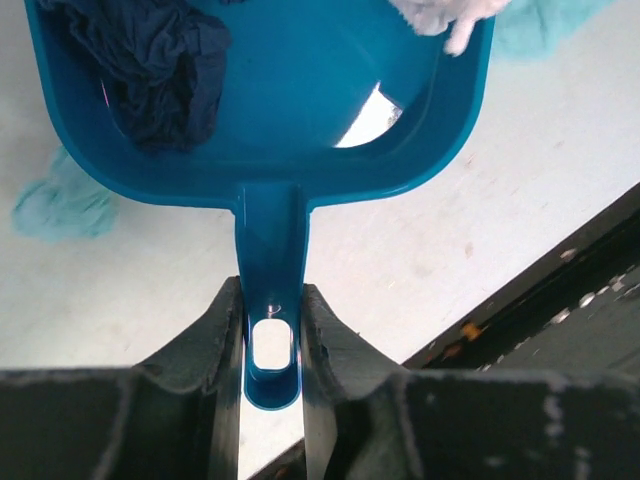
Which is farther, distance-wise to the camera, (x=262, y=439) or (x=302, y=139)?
(x=262, y=439)

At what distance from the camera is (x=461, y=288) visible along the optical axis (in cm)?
20.6

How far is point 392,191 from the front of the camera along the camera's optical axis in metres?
0.12

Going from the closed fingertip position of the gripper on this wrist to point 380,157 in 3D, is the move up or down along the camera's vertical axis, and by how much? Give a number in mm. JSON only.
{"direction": "up", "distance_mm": 45}

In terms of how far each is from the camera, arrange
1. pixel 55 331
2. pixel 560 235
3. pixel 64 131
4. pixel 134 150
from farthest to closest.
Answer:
1. pixel 55 331
2. pixel 560 235
3. pixel 134 150
4. pixel 64 131

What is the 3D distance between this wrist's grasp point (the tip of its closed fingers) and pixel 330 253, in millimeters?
56

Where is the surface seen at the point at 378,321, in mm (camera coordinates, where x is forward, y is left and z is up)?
(215, -28, -40)

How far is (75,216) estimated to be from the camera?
6.58 inches

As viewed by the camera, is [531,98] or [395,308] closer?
[531,98]

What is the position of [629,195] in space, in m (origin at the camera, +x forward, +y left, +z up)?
(0.189, -0.127, 0.018)

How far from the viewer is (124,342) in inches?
8.82

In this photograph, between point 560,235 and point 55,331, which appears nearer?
point 560,235

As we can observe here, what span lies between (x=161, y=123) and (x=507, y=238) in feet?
0.50

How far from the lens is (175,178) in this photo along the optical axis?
0.12 m

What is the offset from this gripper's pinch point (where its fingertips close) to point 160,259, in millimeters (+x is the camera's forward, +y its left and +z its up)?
(55, 63, 9)

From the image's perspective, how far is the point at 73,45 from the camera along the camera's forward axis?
10.9cm

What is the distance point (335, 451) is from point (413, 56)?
11.8 centimetres

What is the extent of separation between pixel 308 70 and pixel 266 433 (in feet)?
0.67

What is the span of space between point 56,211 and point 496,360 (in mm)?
213

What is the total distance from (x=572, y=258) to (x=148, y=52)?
0.19 m

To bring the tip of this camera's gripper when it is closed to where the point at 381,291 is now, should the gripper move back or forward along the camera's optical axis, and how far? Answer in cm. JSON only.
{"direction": "forward", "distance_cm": 5.9}

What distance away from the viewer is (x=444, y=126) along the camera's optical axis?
5.03 inches

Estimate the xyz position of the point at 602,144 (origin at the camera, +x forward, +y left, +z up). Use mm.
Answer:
(179, -111, 38)

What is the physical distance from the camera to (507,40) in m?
0.16

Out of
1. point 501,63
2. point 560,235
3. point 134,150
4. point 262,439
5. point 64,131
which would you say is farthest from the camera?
point 262,439

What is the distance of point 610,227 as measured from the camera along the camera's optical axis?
0.20 meters

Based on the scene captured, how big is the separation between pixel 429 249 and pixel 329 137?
8.3 centimetres
